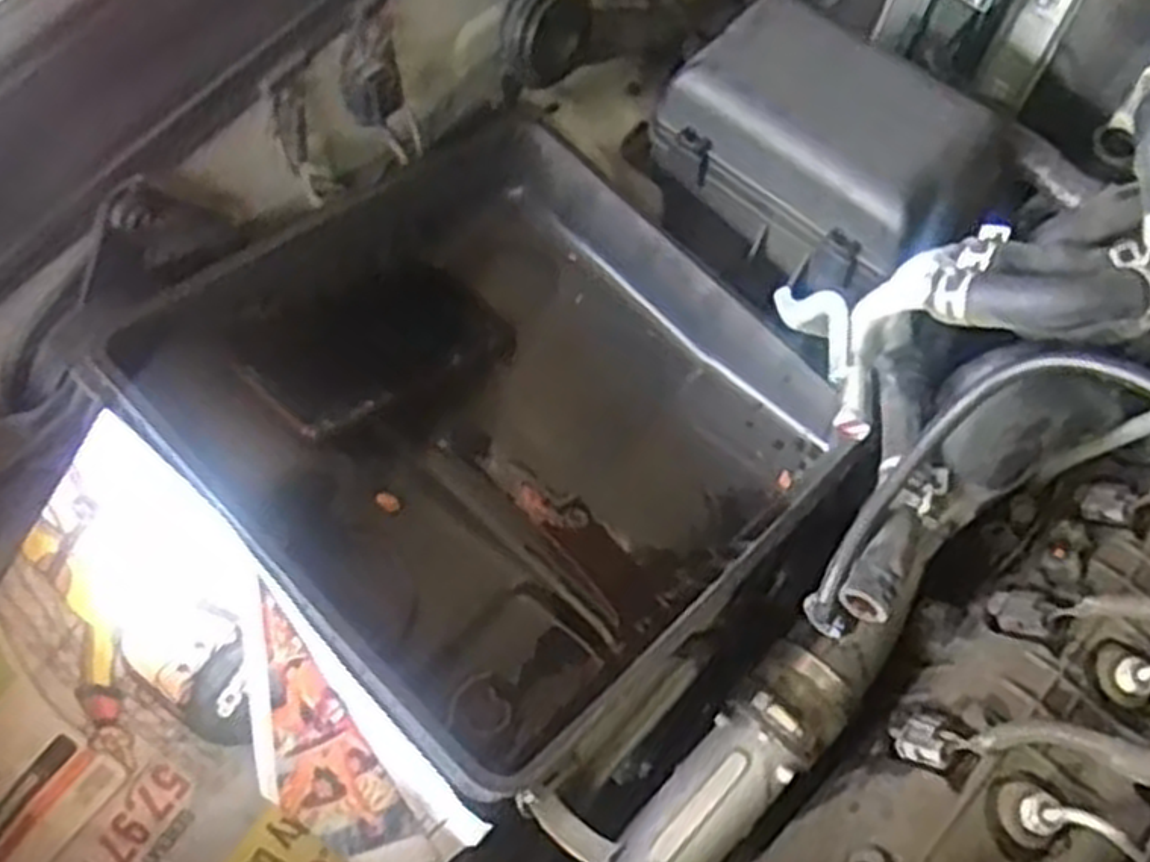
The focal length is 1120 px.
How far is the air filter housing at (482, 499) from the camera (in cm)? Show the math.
Edge pixels: (232, 269), (628, 714)
Physical size: about 33.5 cm
Size in pixels = sqrt((628 - 232)^2 + (714 - 269)^2) = 596 px
Distance = focal length * physical size / size in pixels = 1120 * 33.5 / 596 = 63.0 cm
